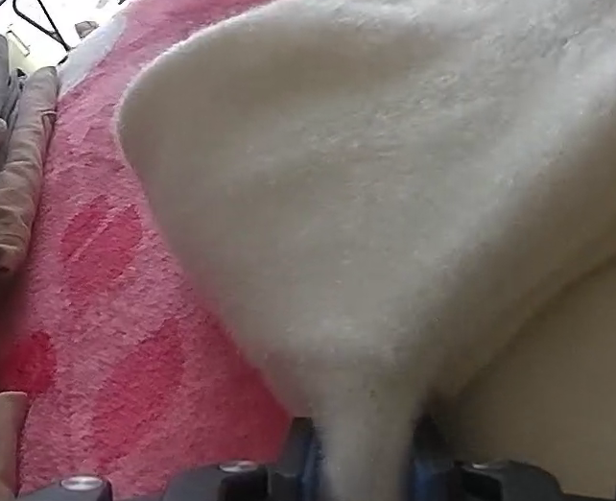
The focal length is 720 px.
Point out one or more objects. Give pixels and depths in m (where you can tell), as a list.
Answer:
- cream fleece garment (448,90): 0.168 m
- pink bed cover (152,236)

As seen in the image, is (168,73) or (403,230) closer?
(403,230)

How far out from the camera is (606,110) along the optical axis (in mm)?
138

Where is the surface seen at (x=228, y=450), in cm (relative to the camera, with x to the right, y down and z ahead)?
(-2.2, 5.5, 19.2)

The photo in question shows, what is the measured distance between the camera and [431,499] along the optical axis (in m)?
0.098

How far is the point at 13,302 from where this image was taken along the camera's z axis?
0.323 metres

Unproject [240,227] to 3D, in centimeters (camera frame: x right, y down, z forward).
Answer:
(-1.6, -0.5, 17.0)

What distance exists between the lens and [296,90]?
0.602 ft

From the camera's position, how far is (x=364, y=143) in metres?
0.167

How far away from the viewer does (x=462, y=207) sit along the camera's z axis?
146mm

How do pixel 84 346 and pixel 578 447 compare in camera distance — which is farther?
pixel 84 346

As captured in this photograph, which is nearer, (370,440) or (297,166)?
(370,440)

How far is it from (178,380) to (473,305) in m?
0.119

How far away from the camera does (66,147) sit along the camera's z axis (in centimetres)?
41.1

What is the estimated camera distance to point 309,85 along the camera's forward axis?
0.183 metres

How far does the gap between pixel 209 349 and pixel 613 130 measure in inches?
5.59

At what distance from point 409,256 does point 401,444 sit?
39 mm

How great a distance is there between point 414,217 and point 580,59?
5.4cm
